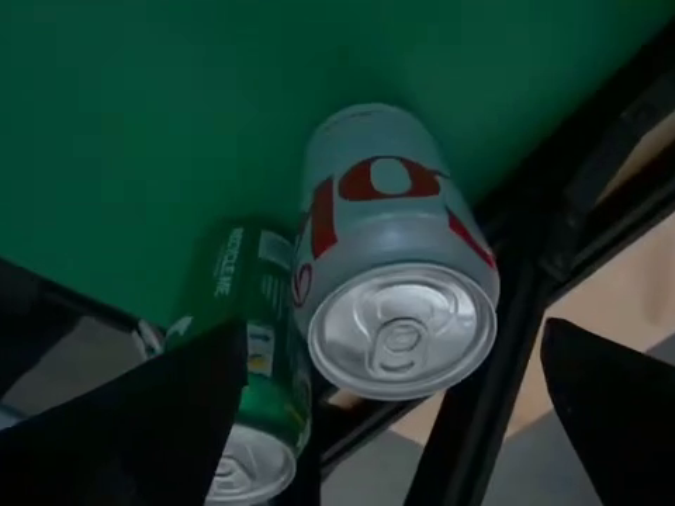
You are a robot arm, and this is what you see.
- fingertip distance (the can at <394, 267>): 2.2 cm.
